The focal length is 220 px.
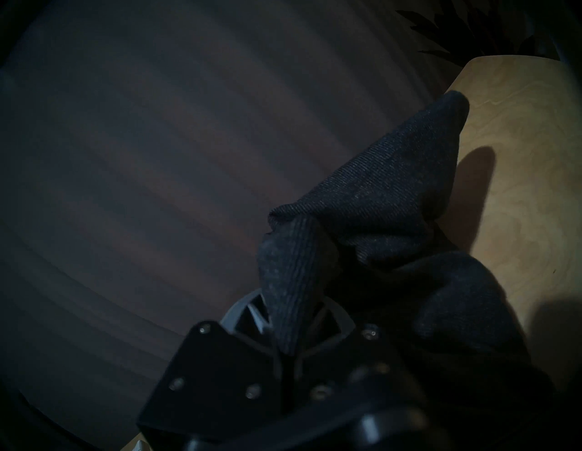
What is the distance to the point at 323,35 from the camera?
0.641 m

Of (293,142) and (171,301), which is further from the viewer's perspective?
(171,301)

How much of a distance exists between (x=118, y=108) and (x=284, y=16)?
579mm

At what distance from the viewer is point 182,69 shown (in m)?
0.577

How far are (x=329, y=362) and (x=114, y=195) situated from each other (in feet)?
2.720

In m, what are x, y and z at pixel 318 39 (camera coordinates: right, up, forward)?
(0.101, 0.602, 0.641)

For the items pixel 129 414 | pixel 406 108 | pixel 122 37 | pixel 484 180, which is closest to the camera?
pixel 484 180

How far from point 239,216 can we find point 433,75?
968 mm

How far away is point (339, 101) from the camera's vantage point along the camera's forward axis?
0.729m

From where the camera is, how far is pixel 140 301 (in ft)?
2.589

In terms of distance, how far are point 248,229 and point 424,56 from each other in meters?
0.980

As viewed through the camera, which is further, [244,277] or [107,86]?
[244,277]

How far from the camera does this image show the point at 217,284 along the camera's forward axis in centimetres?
85.6

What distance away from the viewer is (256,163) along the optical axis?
2.405 ft

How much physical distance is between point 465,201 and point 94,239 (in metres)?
0.962

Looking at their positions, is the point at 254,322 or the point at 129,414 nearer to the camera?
the point at 254,322

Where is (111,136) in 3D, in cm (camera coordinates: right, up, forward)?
(-53.5, 26.8, 59.0)

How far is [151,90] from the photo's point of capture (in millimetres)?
576

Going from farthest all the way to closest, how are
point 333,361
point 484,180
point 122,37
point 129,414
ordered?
point 129,414
point 122,37
point 484,180
point 333,361

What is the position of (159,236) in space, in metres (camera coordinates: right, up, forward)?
(-0.444, -0.041, 0.733)

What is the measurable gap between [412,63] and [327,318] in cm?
104.0

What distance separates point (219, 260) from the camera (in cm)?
82.4

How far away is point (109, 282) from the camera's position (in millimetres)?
731
